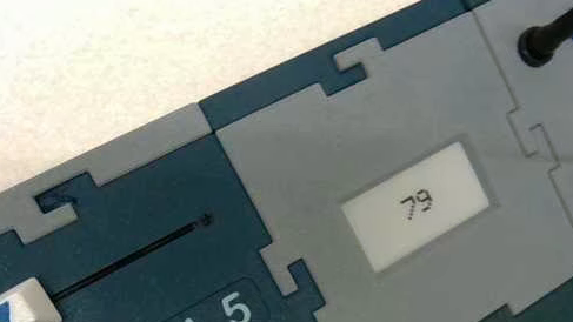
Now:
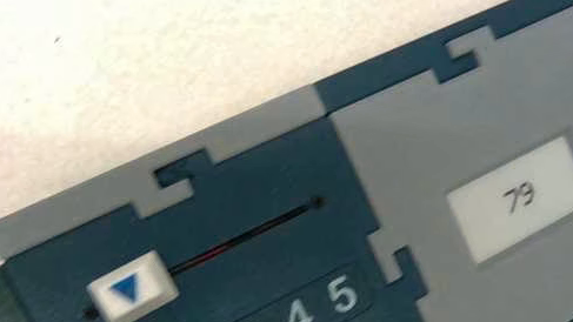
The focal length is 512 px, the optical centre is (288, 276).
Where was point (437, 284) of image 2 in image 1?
[334, 295]
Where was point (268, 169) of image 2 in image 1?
[154, 189]
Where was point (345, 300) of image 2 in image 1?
[239, 315]
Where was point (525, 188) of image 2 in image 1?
[422, 195]
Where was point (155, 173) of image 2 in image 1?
[36, 199]
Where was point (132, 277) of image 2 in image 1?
[8, 303]
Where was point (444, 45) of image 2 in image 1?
[332, 57]
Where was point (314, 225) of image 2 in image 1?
[204, 242]
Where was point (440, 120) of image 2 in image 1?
[330, 132]
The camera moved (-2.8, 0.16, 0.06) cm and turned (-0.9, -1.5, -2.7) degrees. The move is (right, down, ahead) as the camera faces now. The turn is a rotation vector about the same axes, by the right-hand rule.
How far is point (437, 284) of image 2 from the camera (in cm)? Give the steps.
In image 1: (334, 295)
Lens distortion: small
Without the rotation = (334, 295) rotated by (0.9, 1.5, 2.7) degrees = (347, 289)
Shift in x = 347 - 437 = -90 px
Pixels from centre = 347 - 288 = 59 px
Depth = (focal length · move right - pixels from centre · move ahead) / shift = (512 · (-2.8) - 59 · 0.06) / (-90) = (-1433.6 - 3.54) / (-90) = -1437.14 / (-90) = 16.0 cm
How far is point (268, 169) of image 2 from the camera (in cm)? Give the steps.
In image 1: (154, 189)
Lens distortion: small
Without the rotation = (154, 189) rotated by (0.9, 1.5, 2.7) degrees = (172, 175)
Shift in x = 172 - 268 = -96 px
Pixels from centre = 172 - 288 = -116 px
Depth = (focal length · move right - pixels from centre · move ahead) / shift = (512 · (-2.8) - (-116) · 0.06) / (-96) = (-1433.6 - (-6.96)) / (-96) = -1426.64 / (-96) = 14.9 cm
